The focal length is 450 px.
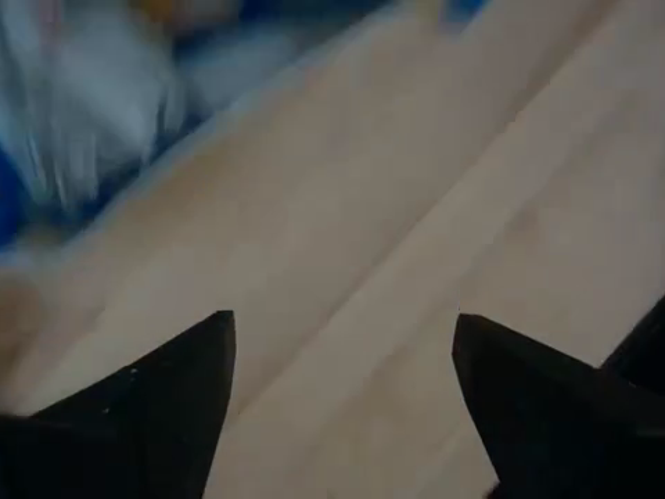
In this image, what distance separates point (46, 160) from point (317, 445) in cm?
20.8

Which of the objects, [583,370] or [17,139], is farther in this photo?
[17,139]

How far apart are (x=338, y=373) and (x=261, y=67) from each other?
166 millimetres

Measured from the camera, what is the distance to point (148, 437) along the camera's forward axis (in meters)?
0.059

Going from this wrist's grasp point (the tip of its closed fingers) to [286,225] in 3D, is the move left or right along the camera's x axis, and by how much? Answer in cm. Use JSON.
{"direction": "left", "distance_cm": 2.7}

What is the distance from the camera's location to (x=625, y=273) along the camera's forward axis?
32.2 cm

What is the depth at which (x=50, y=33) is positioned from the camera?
165 millimetres

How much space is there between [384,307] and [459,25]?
15.0 centimetres

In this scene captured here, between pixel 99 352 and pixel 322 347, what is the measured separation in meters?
0.113

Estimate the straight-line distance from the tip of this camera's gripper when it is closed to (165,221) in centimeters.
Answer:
12.5

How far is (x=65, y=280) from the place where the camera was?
19.0 centimetres

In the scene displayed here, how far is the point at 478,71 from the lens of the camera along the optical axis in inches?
9.32

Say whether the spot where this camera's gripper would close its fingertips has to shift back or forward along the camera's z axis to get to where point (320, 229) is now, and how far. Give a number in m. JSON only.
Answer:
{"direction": "forward", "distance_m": 0.119}

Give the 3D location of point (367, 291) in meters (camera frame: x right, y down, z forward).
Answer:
(0.019, 0.023, 0.249)

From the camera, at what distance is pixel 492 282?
0.918 feet

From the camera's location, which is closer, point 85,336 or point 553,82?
point 85,336

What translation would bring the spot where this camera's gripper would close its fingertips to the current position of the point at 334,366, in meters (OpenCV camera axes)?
(-0.003, 0.046, 0.145)

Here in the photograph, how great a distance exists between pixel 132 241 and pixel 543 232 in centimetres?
23.7

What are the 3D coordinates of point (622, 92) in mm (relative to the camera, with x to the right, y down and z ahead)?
(173, -94, 276)

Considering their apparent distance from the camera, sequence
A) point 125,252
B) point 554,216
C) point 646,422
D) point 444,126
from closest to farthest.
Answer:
point 646,422, point 125,252, point 444,126, point 554,216

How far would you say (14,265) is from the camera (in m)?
0.181

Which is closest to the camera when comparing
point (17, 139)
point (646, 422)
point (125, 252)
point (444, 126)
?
point (646, 422)

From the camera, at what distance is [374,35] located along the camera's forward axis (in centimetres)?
21.2

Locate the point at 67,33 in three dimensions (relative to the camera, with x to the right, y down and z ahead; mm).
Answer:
(-103, -83, 167)

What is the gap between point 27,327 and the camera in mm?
189

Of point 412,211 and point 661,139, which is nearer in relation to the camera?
point 412,211

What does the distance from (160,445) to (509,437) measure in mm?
61
